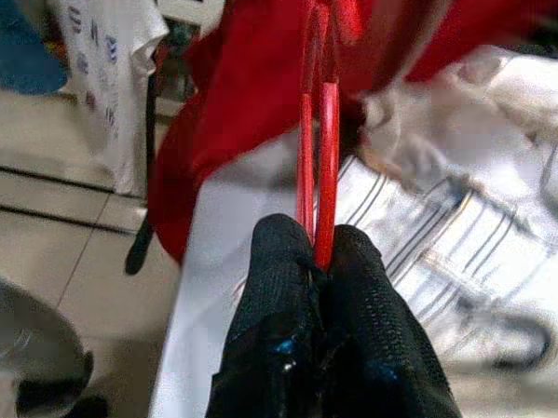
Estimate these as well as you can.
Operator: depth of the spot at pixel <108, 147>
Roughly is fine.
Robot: Close to 105 centimetres.
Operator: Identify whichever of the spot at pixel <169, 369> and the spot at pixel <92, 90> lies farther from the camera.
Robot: I think the spot at pixel <92, 90>.
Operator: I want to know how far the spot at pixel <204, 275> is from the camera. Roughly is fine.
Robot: The depth is 27 centimetres.
